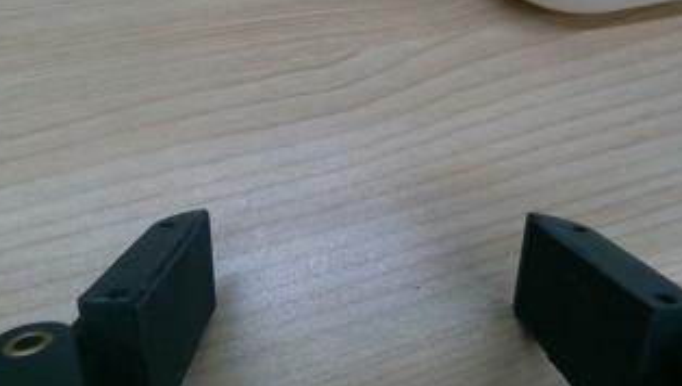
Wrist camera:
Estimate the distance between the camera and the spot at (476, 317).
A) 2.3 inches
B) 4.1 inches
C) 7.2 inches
B
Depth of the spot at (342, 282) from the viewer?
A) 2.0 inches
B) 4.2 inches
B
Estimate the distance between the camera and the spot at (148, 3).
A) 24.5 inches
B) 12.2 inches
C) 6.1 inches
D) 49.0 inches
C
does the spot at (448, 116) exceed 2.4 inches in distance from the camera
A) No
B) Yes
B
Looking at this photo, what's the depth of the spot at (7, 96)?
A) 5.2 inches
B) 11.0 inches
A
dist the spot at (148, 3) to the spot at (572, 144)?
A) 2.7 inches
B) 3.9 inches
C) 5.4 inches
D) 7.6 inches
C
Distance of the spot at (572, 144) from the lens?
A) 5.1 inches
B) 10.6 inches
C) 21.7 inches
A
